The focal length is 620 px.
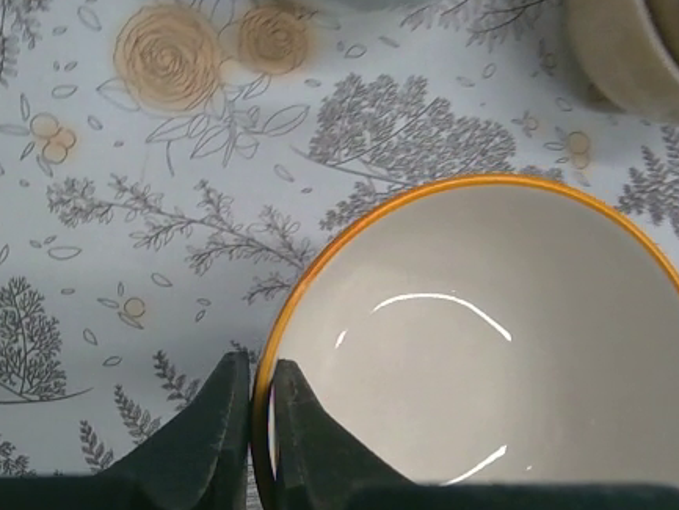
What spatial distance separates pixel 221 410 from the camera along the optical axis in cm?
10.3

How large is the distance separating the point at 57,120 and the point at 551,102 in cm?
20.4

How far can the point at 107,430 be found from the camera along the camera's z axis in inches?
8.51

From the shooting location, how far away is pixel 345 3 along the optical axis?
0.648 feet

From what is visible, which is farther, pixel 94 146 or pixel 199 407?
pixel 94 146

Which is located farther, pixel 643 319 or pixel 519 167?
pixel 519 167

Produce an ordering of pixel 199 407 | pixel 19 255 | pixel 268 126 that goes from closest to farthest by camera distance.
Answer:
1. pixel 199 407
2. pixel 19 255
3. pixel 268 126

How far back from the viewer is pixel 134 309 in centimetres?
22.0

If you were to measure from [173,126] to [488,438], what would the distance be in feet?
0.50

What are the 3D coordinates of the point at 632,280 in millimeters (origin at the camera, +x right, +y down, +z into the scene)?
(75, 7, 167)

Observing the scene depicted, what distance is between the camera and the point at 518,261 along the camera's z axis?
0.18m

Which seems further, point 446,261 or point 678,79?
point 678,79

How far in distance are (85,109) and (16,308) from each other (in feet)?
0.25

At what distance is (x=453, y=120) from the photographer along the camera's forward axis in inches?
10.45

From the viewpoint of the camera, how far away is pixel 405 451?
18.4 cm

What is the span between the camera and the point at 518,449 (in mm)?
189

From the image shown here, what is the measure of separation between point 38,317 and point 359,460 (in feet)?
0.55

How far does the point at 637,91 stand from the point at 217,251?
16.6cm

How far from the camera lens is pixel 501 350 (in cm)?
19.1

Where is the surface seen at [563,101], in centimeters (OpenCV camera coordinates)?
(9.6, -6.6, 28.4)

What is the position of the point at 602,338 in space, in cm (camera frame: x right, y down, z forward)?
(7.2, 2.3, 17.7)

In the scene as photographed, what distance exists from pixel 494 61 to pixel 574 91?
1.61 inches

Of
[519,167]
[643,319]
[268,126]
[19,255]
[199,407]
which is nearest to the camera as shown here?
[199,407]
